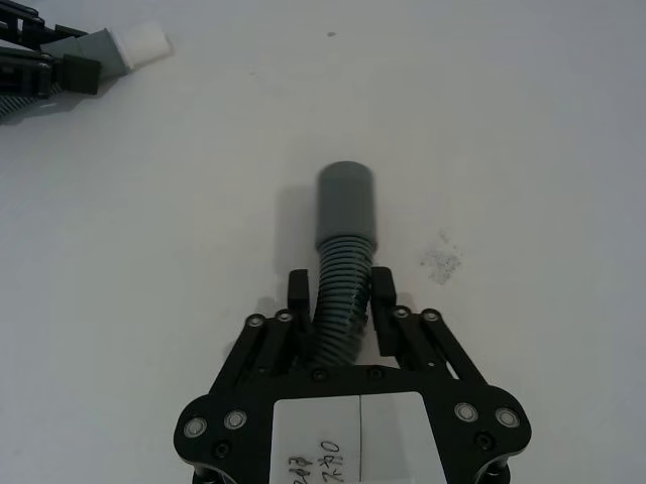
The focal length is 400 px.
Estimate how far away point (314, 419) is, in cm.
10.6
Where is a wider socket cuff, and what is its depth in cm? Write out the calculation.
Position in the image: (345, 203)
Opposite edges: (317, 203), (374, 203)
Size in pixels = 374 − 317 = 57 px
Physical size ≈ 2.6 cm
Distance from the camera = focal length × physical size ÷ size in pixels = 400 × 2.6 ÷ 57 = 18.2 cm
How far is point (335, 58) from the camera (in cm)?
22.1
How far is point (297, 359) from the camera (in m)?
0.156
